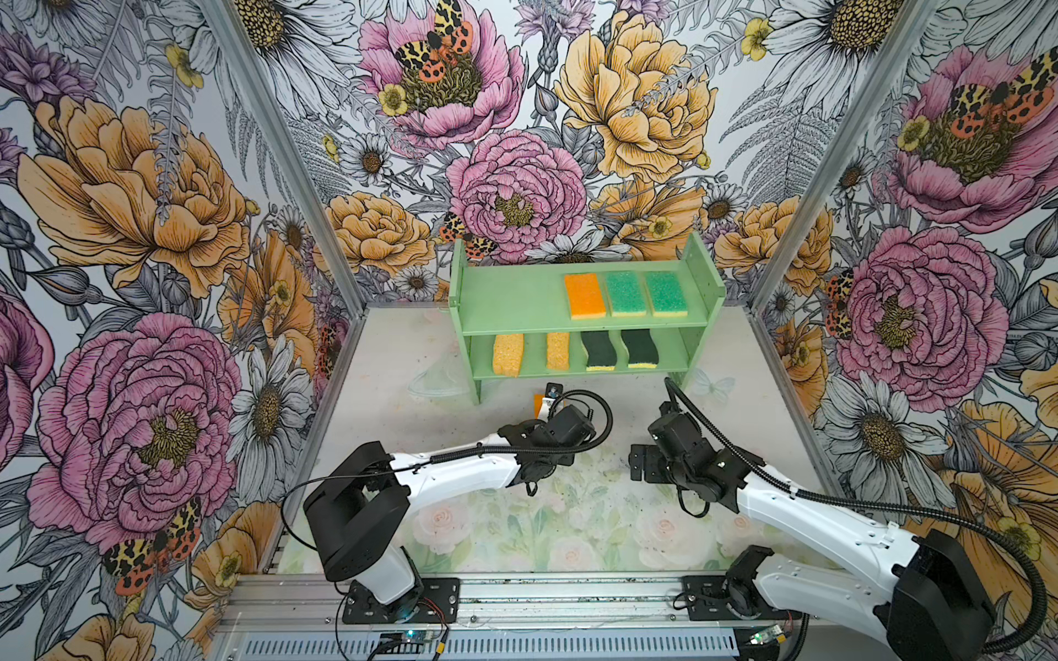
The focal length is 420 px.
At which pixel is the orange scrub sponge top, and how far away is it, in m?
(586, 301), 0.842 m
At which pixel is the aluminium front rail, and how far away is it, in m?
(515, 600), 0.765 m
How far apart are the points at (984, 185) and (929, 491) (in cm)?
50.8
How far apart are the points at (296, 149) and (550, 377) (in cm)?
75.9
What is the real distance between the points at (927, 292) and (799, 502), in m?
0.513
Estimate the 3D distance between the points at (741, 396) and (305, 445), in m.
1.070
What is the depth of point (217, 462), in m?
0.731
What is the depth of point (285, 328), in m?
0.932
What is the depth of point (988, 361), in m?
0.637
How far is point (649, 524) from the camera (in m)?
0.844
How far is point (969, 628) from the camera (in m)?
0.419
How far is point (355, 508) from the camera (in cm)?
47.2
